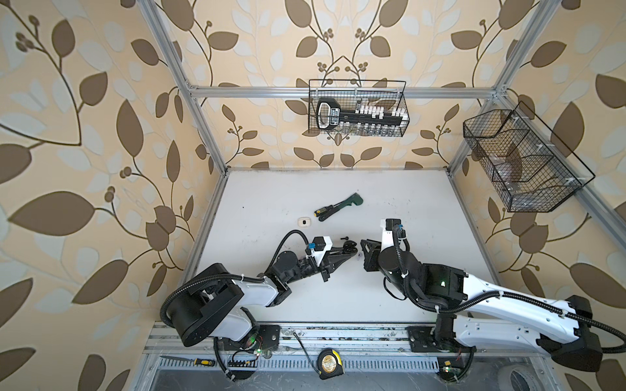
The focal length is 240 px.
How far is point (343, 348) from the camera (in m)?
0.744
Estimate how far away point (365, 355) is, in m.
0.726
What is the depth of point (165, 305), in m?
0.420
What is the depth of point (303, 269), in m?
0.669
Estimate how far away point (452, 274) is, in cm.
49.5
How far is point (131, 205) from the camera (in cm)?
69.5
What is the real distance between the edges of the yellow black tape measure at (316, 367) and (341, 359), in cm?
7.6
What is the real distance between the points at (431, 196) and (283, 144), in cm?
73.5
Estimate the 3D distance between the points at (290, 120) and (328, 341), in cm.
84.3
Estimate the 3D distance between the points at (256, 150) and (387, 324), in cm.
92.3
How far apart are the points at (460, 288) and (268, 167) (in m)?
1.015
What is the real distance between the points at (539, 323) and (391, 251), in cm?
27.2
